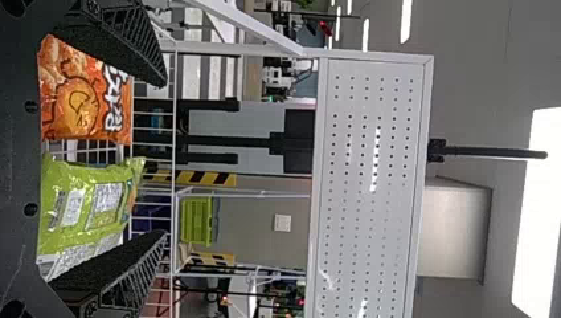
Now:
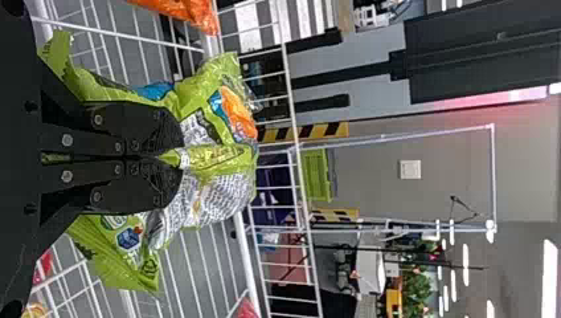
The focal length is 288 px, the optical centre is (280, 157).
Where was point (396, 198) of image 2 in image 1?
[268, 247]
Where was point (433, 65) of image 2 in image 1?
[300, 149]
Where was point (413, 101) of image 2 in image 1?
[285, 170]
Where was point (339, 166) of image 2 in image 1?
[222, 214]
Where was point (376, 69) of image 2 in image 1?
[259, 142]
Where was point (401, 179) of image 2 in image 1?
[274, 231]
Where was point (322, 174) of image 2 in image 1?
[205, 220]
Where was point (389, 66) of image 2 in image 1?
[269, 143]
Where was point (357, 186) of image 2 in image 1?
[237, 233]
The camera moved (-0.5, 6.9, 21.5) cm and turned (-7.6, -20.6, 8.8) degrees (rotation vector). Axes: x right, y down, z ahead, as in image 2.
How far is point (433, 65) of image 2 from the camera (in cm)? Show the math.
Match in image 1: (300, 149)
Lens distortion: small
Corrected for the turn = (300, 149) rotated by (7.6, 20.6, -8.8) degrees = (408, 96)
Shift in y = 96 − 65 = 31 px
Pixels from centre = 96 − 157 = -61 px
Depth = (focal length × move down − pixels from centre × move ahead) / shift = (288 × 6.9 − (-61) × 21.5) / 31 = (1987.2 − (-1311.5)) / 31 = 3298.7 / 31 = 106.4 cm
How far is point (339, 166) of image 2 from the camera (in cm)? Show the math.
Match in image 1: (222, 214)
Lens distortion: small
Corrected for the turn = (222, 214) rotated by (7.6, 20.6, -8.8) degrees = (333, 175)
Shift in y = 175 − 166 = 9 px, too small to triangulate
Estimated depth ≈ 205.2 cm
